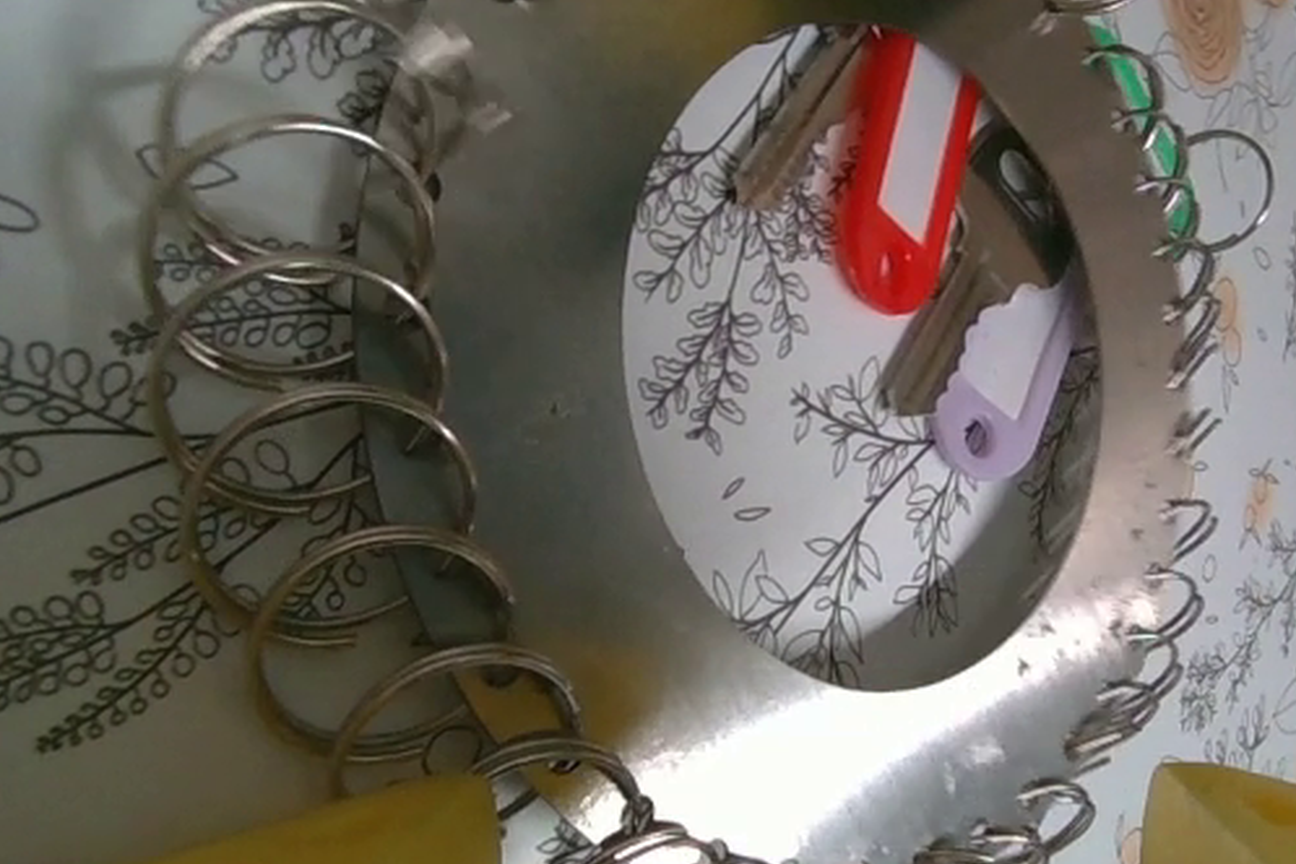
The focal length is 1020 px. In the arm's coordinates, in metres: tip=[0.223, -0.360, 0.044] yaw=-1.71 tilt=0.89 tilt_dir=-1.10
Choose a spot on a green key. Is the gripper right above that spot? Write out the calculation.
Green key: at (1130, 89)
Spot straight below the gripper: (640, 753)
Error right in the picture ~ 0.098 m
Error up in the picture ~ 0.095 m
Picture right, in the arm's axes = (cos(yaw), sin(yaw)) = (cos(-1.71), sin(-1.71)) = (-0.139, -0.990)
Picture up, in the arm's axes = (-sin(yaw), cos(yaw)) = (0.990, -0.139)
Move = error right * picture right + error up * picture up = 0.098 * (-0.139, -0.990) + 0.095 * (0.990, -0.139) = (0.080, -0.110) m
New position = tip + move = (0.223, -0.360) + (0.080, -0.110) = (0.303, -0.470) m
Length of the move = sqrt(0.080**2 + (-0.110)**2) = 0.136 m
Lined up (within 0.02 m)? 0.136 >= 0.02, so no
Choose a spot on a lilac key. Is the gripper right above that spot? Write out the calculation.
Lilac key: at (1000, 391)
Spot straight below the gripper: (640, 753)
Error right in the picture ~ 0.068 m
Error up in the picture ~ 0.043 m
Picture right, in the arm's axes = (cos(yaw), sin(yaw)) = (cos(-1.71), sin(-1.71)) = (-0.139, -0.990)
Picture up, in the arm's axes = (-sin(yaw), cos(yaw)) = (0.990, -0.139)
Move = error right * picture right + error up * picture up = 0.068 * (-0.139, -0.990) + 0.043 * (0.990, -0.139) = (0.033, -0.073) m
New position = tip + move = (0.223, -0.360) + (0.033, -0.073) = (0.256, -0.433) m
Length of the move = sqrt(0.033**2 + (-0.073)**2) = 0.080 m
Lined up (within 0.02 m)? 0.080 >= 0.02, so no
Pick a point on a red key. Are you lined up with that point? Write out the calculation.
Red key: at (901, 154)
Spot straight below the gripper: (640, 753)
Error right in the picture ~ 0.038 m
Error up in the picture ~ 0.073 m
Picture right, in the arm's axes = (cos(yaw), sin(yaw)) = (cos(-1.71), sin(-1.71)) = (-0.139, -0.990)
Picture up, in the arm's axes = (-sin(yaw), cos(yaw)) = (0.990, -0.139)
Move = error right * picture right + error up * picture up = 0.038 * (-0.139, -0.990) + 0.073 * (0.990, -0.139) = (0.067, -0.048) m
New position = tip + move = (0.223, -0.360) + (0.067, -0.048) = (0.290, -0.408) m
Length of the move = sqrt(0.067**2 + (-0.048)**2) = 0.082 m
Lined up (within 0.02 m)? 0.082 >= 0.02, so no
